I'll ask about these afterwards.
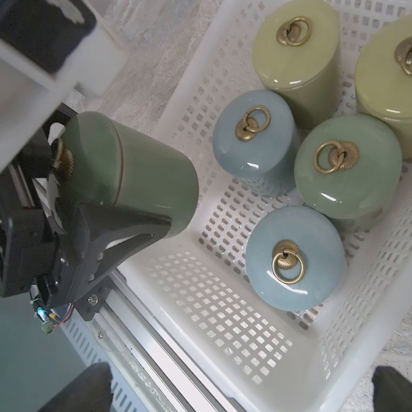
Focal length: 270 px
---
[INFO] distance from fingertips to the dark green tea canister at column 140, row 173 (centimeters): 14.2
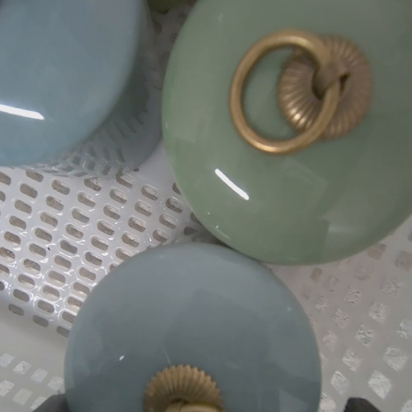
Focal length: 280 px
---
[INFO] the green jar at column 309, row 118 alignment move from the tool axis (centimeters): 2.3 to the right, 8.2 up
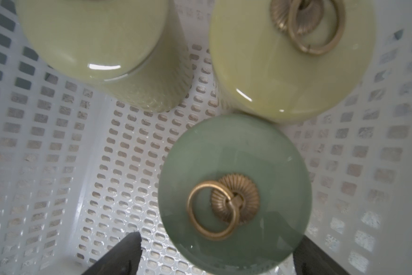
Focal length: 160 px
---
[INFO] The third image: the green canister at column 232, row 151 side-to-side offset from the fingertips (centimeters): 0.7 to the right
